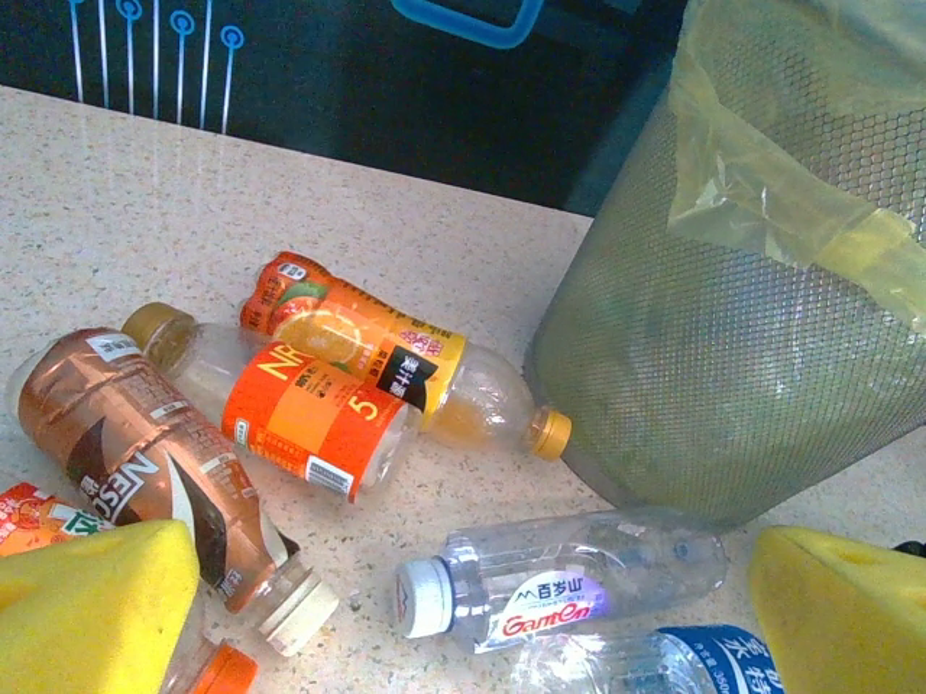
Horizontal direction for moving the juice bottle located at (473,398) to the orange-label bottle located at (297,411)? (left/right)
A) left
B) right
A)

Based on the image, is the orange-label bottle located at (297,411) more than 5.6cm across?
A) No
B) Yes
B)

